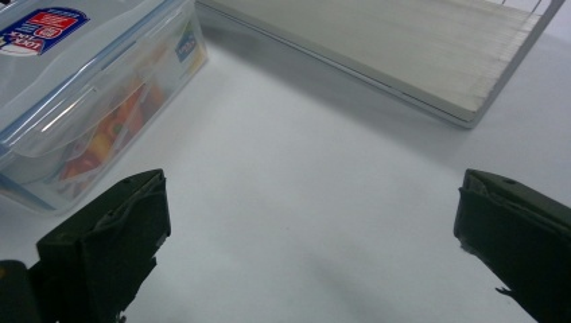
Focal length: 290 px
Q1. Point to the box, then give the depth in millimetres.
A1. (86, 88), 170 mm

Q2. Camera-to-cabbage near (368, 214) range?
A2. No cabbage in this image.

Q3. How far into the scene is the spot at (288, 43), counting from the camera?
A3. Approx. 271 mm.

